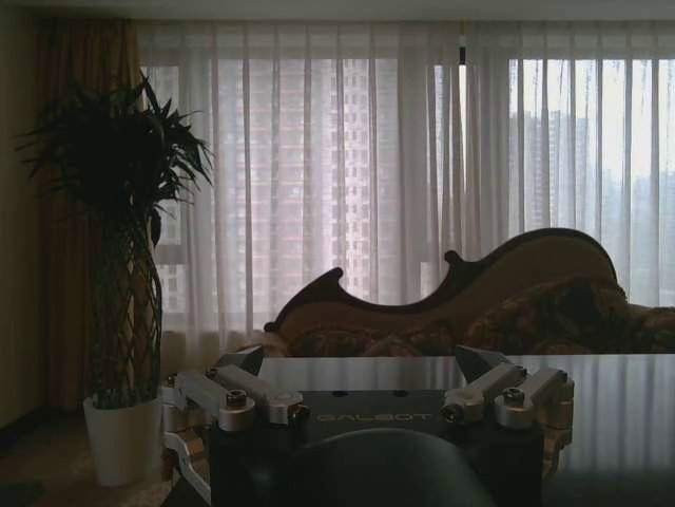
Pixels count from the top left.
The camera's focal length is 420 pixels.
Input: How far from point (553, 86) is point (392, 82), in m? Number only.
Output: 1.00
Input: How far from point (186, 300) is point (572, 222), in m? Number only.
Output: 2.43
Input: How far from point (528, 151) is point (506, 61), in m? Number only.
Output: 0.57
